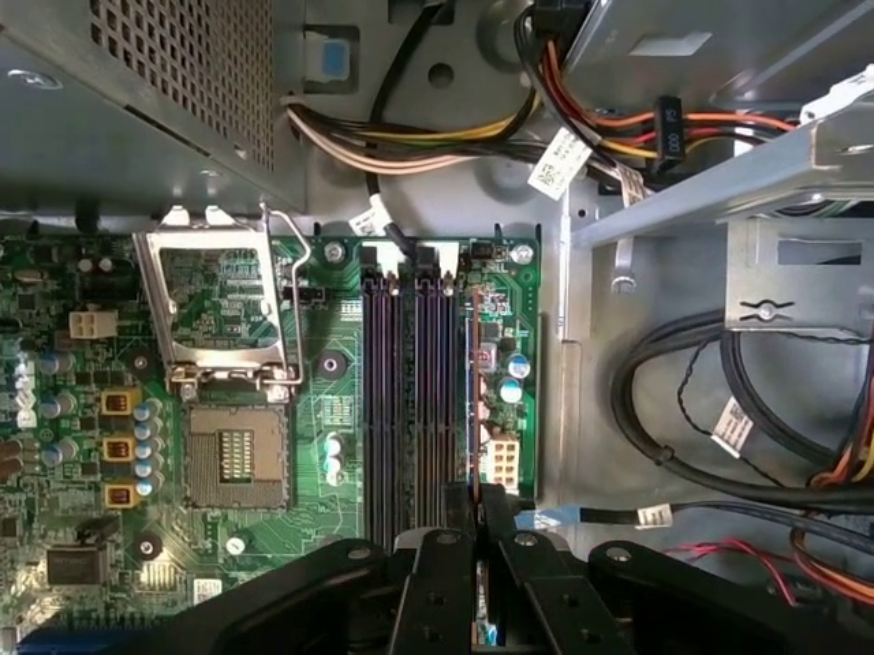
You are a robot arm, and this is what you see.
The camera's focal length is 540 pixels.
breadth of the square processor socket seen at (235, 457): 4.0 cm
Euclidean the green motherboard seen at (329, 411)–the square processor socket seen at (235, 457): 4.2 cm
